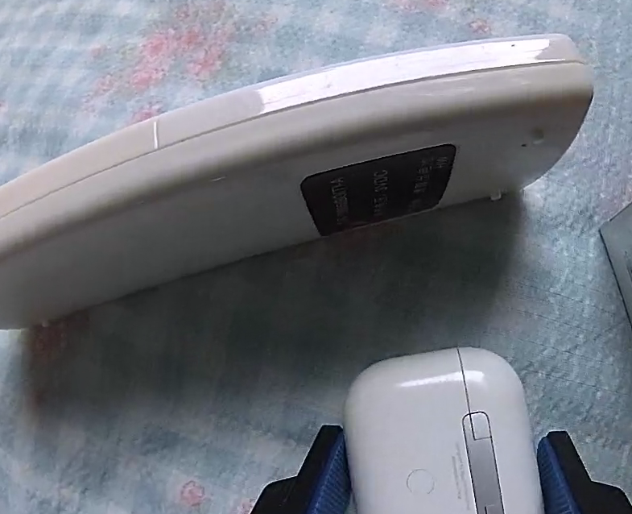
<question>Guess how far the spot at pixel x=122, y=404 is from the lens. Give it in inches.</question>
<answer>around 5.1 inches</answer>
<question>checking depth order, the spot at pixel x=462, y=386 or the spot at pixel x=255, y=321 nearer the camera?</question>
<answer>the spot at pixel x=462, y=386</answer>
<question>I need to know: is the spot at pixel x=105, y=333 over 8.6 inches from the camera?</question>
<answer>nope</answer>
